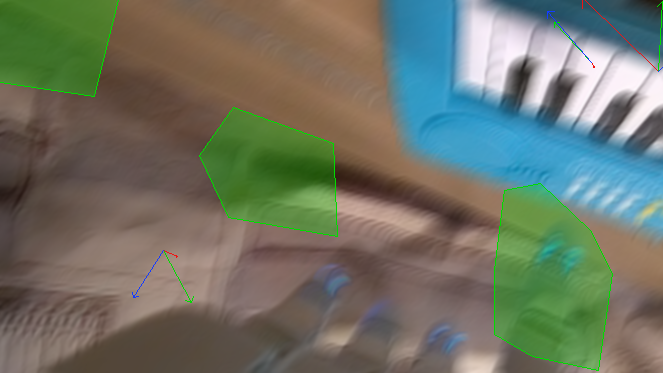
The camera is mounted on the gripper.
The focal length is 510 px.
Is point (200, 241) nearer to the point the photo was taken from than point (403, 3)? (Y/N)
N
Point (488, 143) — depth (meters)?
I'd say 0.285m.
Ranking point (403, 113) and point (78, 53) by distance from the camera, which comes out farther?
The farther one is point (78, 53).
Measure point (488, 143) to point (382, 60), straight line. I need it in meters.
roughly 0.110m
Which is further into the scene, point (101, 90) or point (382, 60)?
Point (101, 90) is the farther one.
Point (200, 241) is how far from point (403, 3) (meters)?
Around 0.452m.
